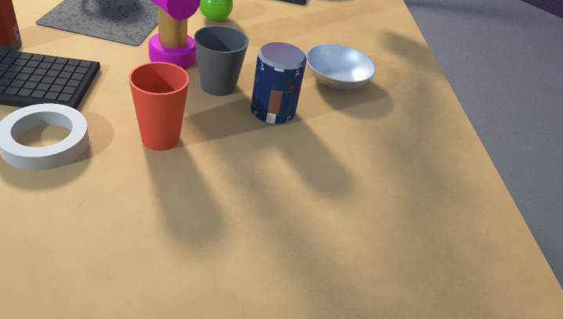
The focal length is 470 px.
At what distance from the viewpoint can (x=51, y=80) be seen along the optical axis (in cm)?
72.1

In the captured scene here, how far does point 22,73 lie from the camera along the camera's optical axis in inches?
28.57

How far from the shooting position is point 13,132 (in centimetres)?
63.0

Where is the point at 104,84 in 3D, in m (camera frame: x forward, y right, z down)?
(0.760, -0.288, -0.121)

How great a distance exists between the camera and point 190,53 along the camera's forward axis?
2.668 feet

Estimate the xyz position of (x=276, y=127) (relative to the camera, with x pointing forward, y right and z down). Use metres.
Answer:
(0.745, -0.008, -0.050)

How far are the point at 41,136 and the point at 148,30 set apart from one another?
0.34m

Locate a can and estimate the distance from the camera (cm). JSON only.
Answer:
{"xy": [277, 82], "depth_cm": 69.2}

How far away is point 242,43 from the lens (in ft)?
2.54

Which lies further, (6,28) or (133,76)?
(6,28)

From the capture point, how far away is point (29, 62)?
0.75 m

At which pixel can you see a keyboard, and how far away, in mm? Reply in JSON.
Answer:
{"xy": [15, 77], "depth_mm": 716}

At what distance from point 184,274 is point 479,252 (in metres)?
0.37

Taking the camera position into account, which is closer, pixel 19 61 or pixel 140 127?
pixel 140 127

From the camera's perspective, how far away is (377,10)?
1.14 meters

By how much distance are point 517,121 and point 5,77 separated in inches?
76.38

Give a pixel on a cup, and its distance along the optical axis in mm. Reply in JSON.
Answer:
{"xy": [159, 107], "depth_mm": 605}

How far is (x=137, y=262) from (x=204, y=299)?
0.09 metres

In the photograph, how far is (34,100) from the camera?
2.247ft
